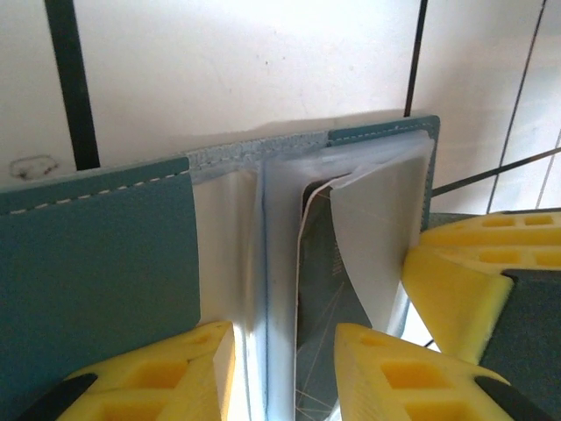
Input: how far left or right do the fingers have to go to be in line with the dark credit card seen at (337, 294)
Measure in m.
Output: Right: 0.016 m
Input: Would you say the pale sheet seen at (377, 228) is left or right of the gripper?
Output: Right
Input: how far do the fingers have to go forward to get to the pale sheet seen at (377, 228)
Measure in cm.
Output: 2.5 cm
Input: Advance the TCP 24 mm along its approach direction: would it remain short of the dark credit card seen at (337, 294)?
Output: No
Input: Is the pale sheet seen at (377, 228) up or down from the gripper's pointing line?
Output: Up
